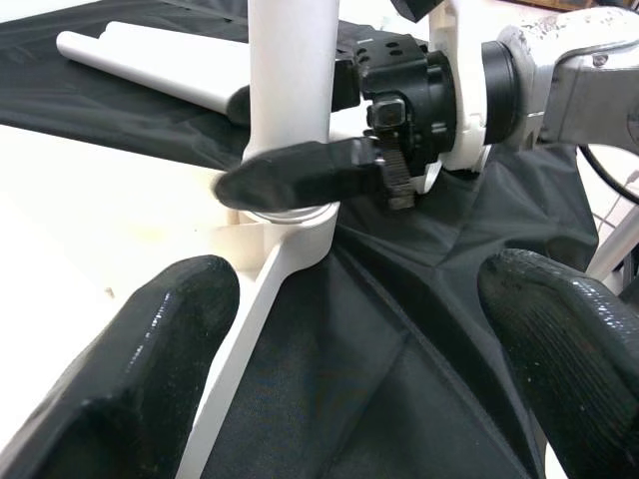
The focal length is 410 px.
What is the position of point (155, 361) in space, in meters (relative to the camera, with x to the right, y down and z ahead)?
(-0.026, 0.019, 0.061)

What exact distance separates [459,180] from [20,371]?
0.295 m

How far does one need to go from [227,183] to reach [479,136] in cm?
11.1

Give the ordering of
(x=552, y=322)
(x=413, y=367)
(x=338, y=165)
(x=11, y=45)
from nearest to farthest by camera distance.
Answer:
(x=552, y=322) → (x=338, y=165) → (x=413, y=367) → (x=11, y=45)

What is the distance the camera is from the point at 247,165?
16.5 cm

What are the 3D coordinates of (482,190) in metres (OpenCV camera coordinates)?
(0.122, -0.038, 0.303)

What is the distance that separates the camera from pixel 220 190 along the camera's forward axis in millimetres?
184

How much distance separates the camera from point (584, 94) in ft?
0.540

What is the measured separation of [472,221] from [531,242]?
4.2 cm

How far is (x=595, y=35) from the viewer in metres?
0.161

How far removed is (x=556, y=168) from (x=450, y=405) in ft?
0.775

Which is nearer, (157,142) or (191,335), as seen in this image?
(191,335)

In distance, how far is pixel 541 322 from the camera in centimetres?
7.3

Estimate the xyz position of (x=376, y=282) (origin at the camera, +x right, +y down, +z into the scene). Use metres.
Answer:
(0.031, 0.025, 0.232)

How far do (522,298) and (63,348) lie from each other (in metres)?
0.201

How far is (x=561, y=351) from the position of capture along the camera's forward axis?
67 millimetres

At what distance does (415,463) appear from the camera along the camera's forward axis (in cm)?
16.5

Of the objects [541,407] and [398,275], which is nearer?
[541,407]

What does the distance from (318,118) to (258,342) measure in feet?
0.369

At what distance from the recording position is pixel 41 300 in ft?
0.673

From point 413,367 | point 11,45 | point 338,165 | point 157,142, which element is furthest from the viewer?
point 11,45

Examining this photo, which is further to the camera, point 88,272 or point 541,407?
point 88,272

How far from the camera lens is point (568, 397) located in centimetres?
6.6
